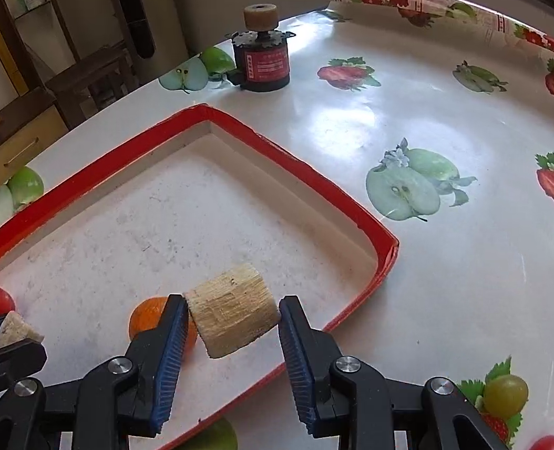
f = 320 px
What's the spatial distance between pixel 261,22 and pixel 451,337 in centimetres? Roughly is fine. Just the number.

30

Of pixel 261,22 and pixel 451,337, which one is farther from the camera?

pixel 261,22

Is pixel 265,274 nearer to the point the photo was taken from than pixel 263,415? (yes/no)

no

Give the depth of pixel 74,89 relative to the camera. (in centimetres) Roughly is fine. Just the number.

113

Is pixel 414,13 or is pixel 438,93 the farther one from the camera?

pixel 414,13

